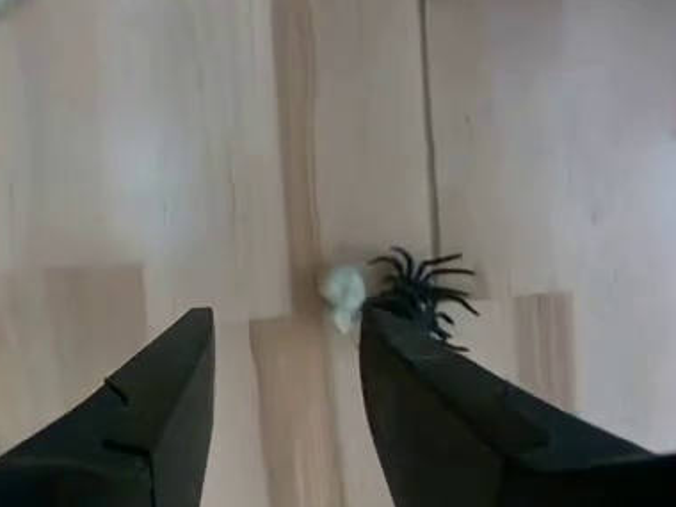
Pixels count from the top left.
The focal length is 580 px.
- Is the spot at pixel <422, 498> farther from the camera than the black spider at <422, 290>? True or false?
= false
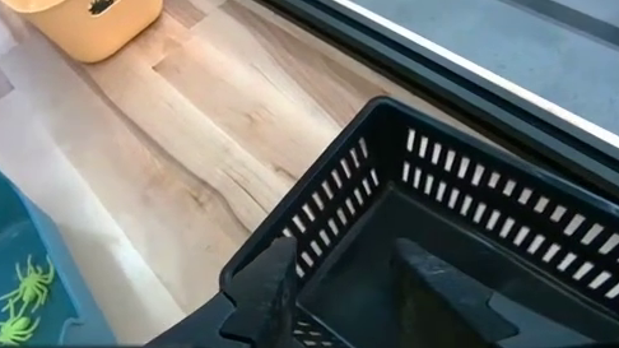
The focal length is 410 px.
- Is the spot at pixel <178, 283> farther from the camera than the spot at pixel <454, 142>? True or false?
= true
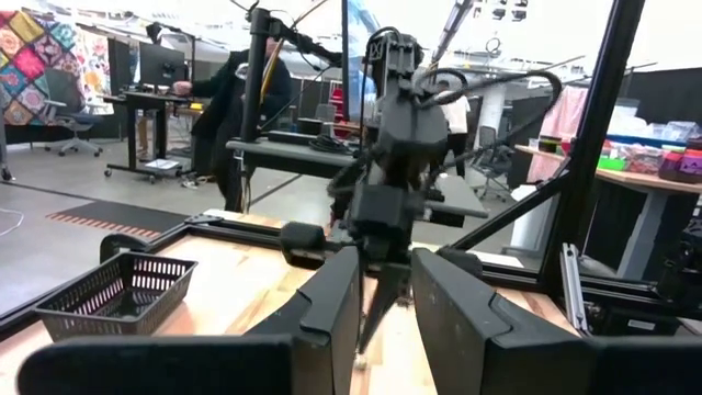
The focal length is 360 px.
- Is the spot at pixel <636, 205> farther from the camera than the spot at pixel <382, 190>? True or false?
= true
